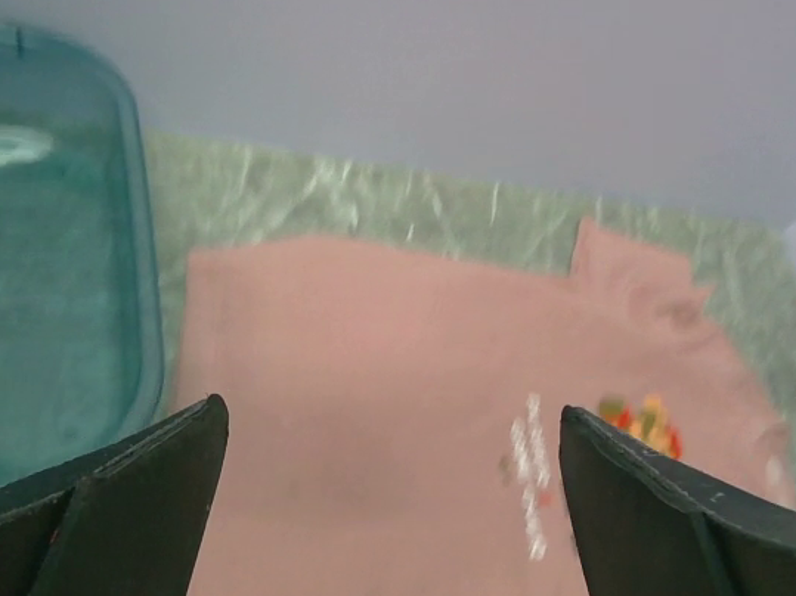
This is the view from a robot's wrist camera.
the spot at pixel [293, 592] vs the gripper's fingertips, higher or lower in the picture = lower
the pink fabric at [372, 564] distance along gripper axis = 6.7 centimeters
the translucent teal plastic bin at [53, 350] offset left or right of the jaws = 25.9 centimeters left
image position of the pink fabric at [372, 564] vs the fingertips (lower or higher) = lower
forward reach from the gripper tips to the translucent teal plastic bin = 17.9 centimeters
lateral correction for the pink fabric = 2.6 centimeters left
